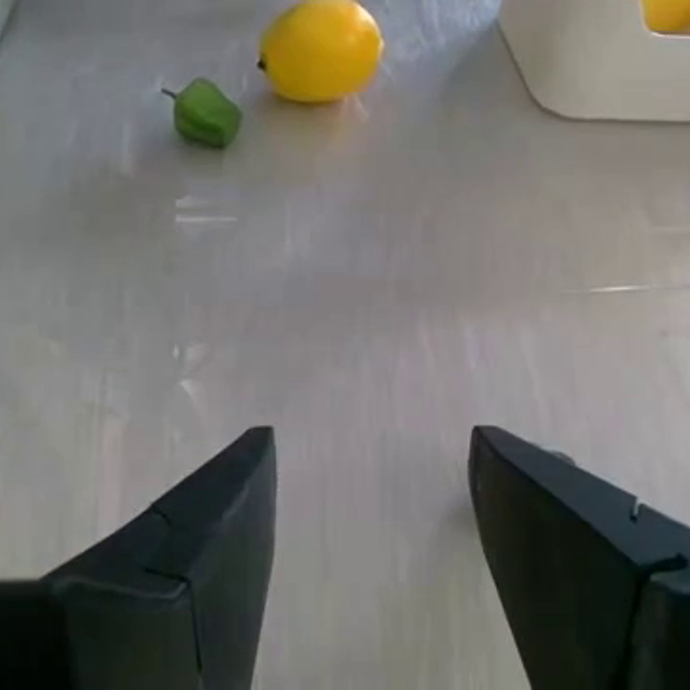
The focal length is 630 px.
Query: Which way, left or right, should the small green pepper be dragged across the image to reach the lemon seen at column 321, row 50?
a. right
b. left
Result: a
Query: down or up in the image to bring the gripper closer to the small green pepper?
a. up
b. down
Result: a
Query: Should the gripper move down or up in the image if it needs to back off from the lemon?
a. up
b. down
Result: b
